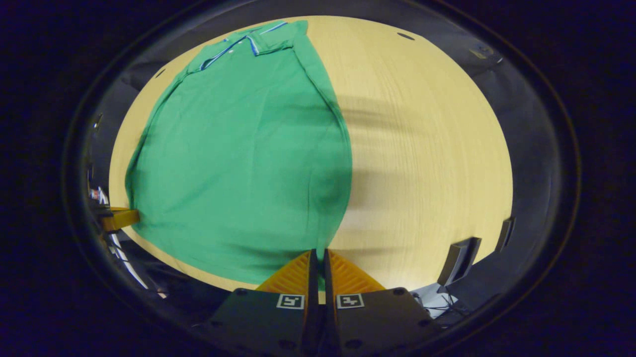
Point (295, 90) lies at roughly 14.5 centimeters from the camera.
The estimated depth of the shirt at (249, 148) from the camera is 14.0 centimeters.
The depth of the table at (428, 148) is 14.1 centimeters.
